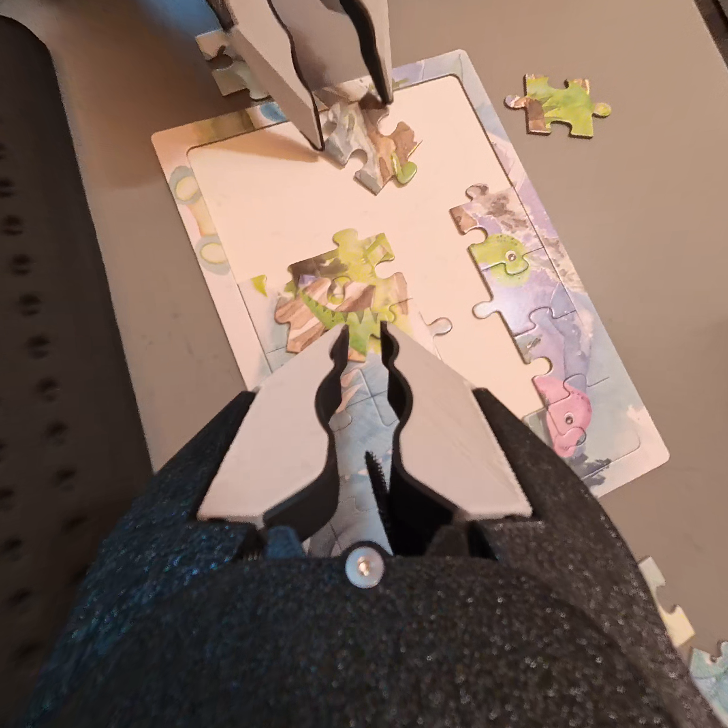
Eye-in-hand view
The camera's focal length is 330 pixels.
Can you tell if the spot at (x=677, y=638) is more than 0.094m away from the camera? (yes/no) Yes.
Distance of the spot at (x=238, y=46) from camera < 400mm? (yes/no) Yes.
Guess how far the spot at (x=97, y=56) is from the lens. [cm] 20.1cm.
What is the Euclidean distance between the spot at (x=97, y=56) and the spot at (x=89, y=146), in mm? 62mm.
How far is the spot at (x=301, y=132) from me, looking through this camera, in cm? 18.8cm.
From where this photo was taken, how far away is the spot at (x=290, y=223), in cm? 19.8cm.
